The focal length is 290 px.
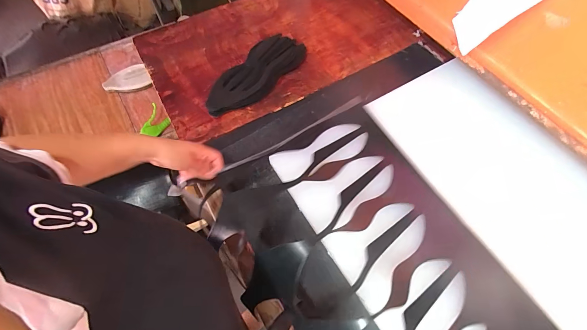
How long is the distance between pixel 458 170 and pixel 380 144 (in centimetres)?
18.6

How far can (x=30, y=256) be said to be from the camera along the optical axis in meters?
0.178

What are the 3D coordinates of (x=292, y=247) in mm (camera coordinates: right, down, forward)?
(-1, 114, 394)

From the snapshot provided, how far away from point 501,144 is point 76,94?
1.214m

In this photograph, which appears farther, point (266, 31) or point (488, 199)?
point (266, 31)

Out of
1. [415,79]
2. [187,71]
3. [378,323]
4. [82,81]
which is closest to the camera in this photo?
[378,323]

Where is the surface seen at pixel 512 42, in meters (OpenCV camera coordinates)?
(0.378, -0.213, 0.497)

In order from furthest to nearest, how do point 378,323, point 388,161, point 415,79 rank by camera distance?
point 415,79, point 388,161, point 378,323

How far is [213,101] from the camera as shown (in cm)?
64.0

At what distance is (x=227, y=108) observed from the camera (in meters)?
0.633

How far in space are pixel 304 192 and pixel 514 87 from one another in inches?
17.13

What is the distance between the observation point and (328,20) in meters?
0.803

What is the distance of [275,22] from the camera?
0.796 meters

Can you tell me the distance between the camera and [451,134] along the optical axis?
61.1cm

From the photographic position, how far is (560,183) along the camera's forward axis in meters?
0.503

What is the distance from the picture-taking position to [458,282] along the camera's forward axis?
43.4 centimetres

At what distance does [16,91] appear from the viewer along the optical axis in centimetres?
94.8

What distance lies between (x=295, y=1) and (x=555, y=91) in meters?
0.663

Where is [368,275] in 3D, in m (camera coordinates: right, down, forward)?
(0.116, 0.171, 0.446)

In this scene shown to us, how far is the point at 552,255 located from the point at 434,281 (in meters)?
0.241

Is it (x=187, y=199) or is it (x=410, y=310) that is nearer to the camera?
(x=410, y=310)

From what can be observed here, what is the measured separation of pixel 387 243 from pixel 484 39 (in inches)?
15.97
